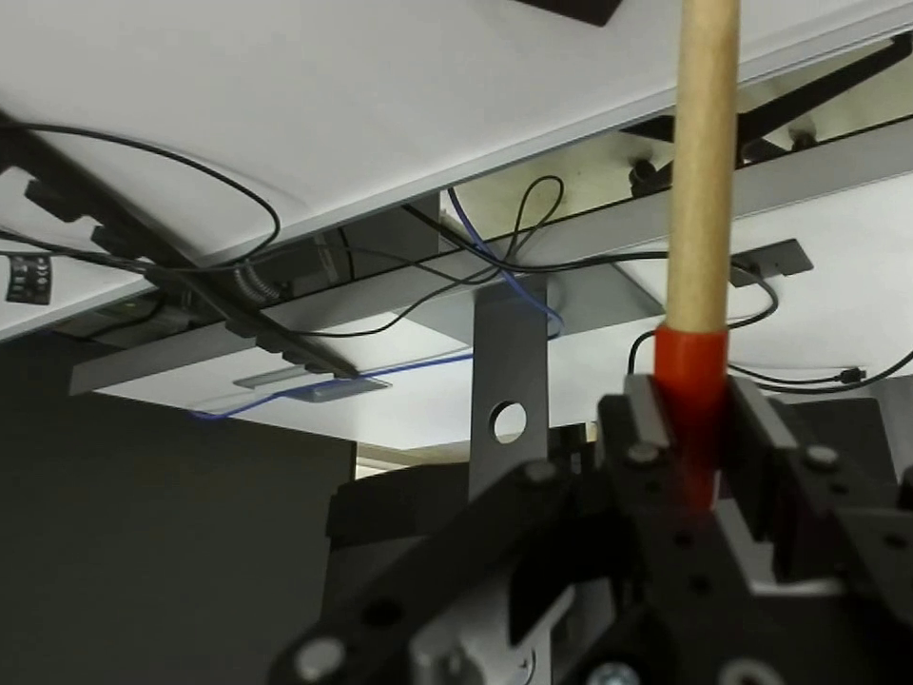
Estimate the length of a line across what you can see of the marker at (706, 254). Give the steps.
Physical size: about 1.3 cm
Edges: (668, 253), (728, 256)
Apparent size = sqrt((728 - 668)^2 + (256 - 253)^2) = 60 px
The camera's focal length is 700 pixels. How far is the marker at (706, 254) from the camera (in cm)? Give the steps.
Depth = focal length * physical size / apparent size = 700 * 1.3 / 60 = 15.2 cm
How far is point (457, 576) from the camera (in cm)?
9.7
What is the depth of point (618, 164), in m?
1.710
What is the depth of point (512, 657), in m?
0.112
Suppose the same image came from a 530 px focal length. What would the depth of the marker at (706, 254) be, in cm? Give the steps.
Depth = focal length * physical size / apparent size = 530 * 1.3 / 60 = 11.5 cm
